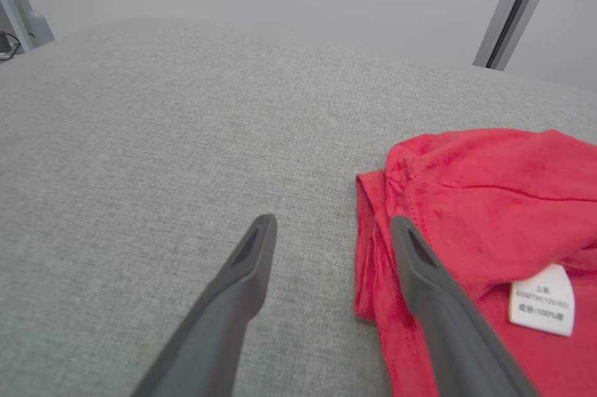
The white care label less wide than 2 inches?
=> Yep
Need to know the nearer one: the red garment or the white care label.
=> white care label
